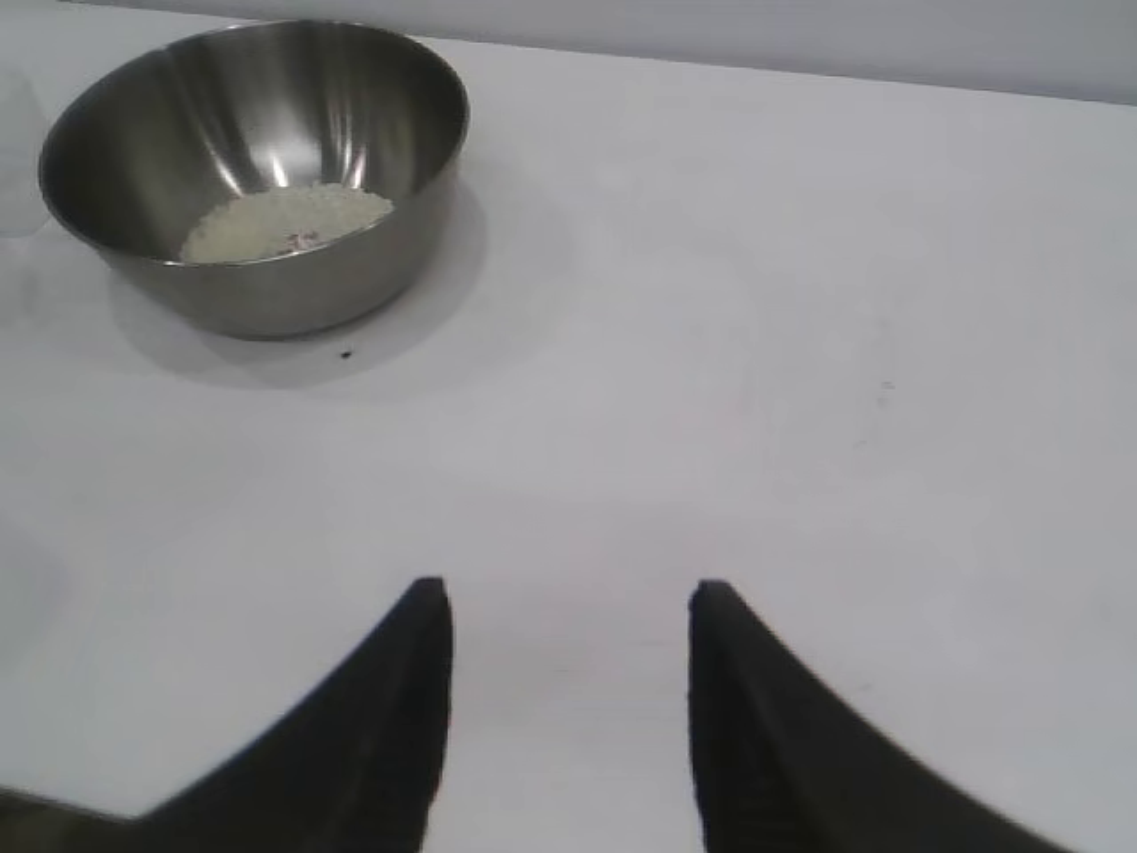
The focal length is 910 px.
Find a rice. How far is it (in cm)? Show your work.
Location: (286, 221)
Edge pixels: (186, 240), (388, 199)
Size in pixels = √((388 - 186)² + (240 - 199)²) = 206 px
True size ≈ 10.8 cm
Depth = focal length × true size / size in pixels = 910 × 10.8 / 206 = 47.7 cm
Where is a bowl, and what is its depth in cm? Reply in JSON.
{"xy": [219, 116], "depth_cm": 50.3}
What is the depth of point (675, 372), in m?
0.431
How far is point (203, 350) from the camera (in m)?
0.440
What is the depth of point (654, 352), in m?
0.439
